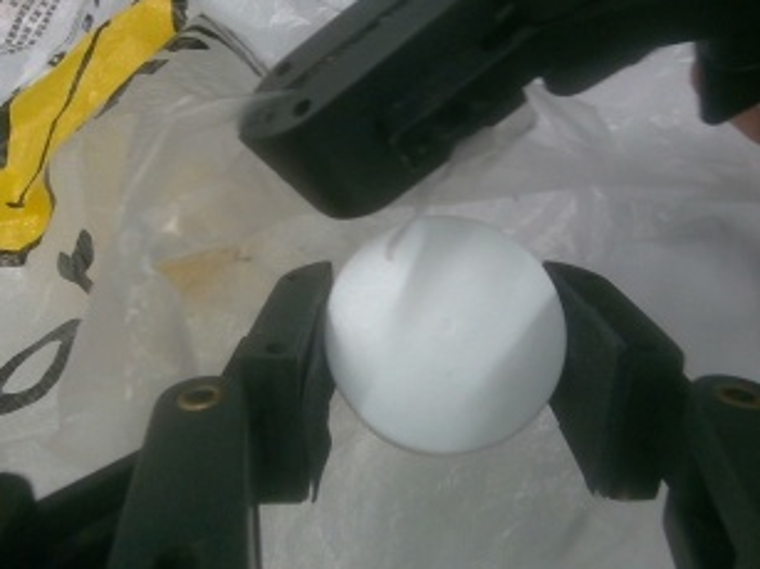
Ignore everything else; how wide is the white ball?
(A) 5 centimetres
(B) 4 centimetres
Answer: (B)
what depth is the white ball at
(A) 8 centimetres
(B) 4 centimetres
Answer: (A)
